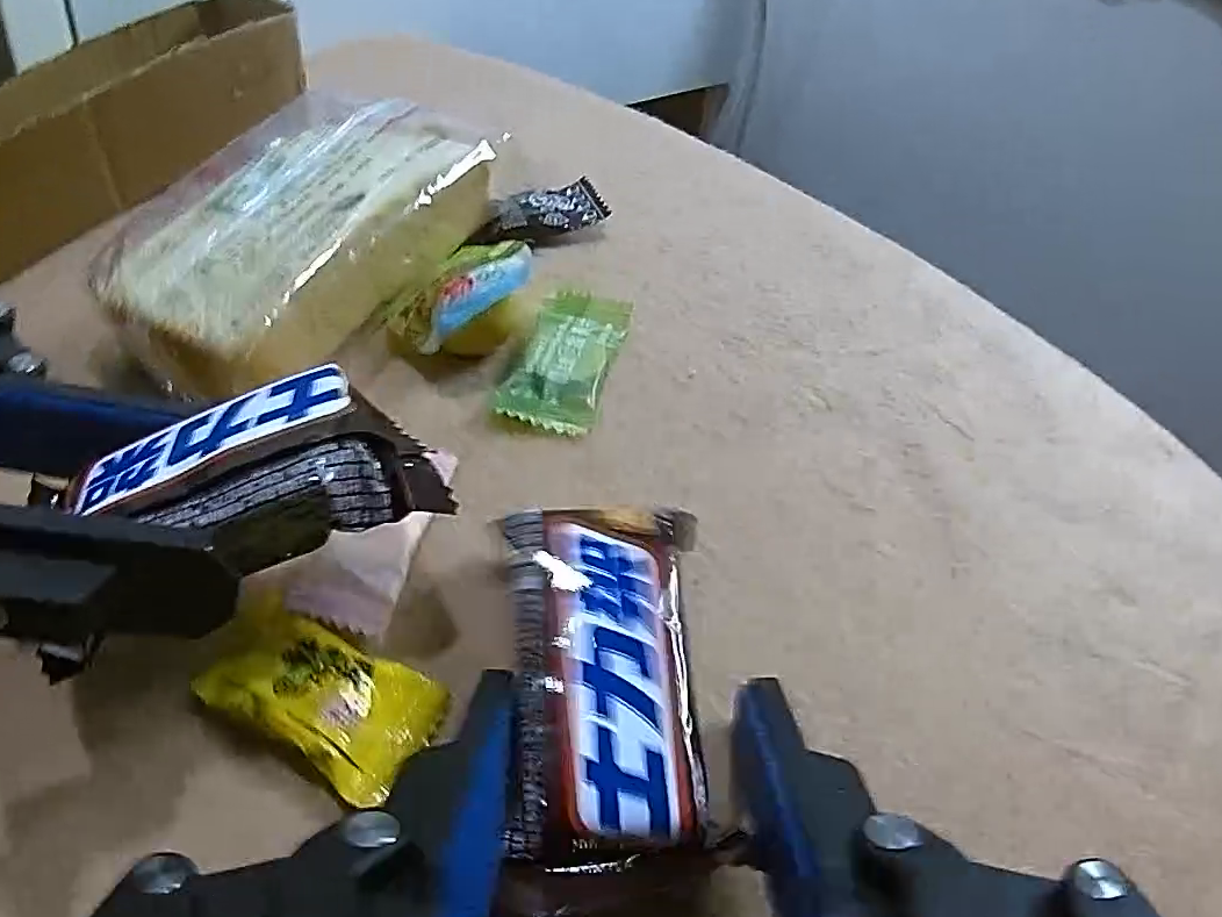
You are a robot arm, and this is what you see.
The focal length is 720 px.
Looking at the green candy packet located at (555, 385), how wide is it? roughly 22 millimetres
